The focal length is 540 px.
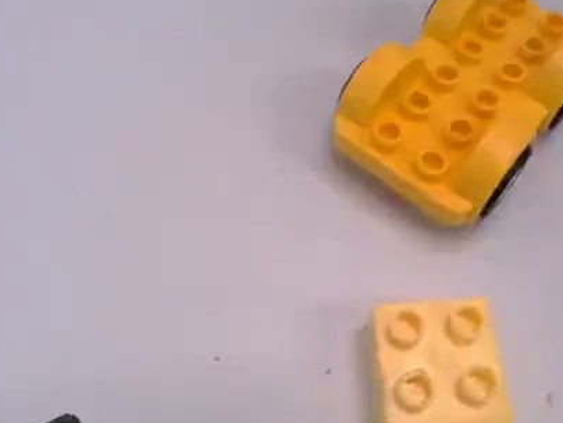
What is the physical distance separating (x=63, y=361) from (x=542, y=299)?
0.14m

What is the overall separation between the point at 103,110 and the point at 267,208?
0.228ft

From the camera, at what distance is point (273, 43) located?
0.21 m

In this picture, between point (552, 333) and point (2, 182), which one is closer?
point (552, 333)

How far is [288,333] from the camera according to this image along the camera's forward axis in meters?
0.16

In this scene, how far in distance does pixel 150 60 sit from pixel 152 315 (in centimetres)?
9.9

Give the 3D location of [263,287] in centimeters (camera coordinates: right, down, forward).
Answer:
(-0.5, 2.3, 16.7)

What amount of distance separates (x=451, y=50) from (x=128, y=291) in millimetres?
131

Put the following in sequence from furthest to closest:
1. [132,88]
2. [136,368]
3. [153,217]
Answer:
[132,88]
[153,217]
[136,368]

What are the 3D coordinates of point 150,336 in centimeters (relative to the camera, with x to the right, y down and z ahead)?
(-3.7, 3.6, 16.0)

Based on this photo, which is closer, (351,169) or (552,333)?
(552,333)

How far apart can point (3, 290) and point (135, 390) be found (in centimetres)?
5.1

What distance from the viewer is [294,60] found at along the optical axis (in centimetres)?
21.1

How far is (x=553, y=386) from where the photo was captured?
0.486ft

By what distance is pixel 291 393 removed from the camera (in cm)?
15.1

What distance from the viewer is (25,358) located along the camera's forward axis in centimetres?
15.9

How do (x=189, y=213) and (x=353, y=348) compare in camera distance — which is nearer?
(x=353, y=348)

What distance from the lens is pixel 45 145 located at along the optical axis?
194mm

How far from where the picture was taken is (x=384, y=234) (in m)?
0.17

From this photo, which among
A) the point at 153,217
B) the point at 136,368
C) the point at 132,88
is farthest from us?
the point at 132,88

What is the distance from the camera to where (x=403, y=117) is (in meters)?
0.17

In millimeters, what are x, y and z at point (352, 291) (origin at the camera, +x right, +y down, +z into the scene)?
(22, 25, 165)

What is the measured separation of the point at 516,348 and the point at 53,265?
142 millimetres
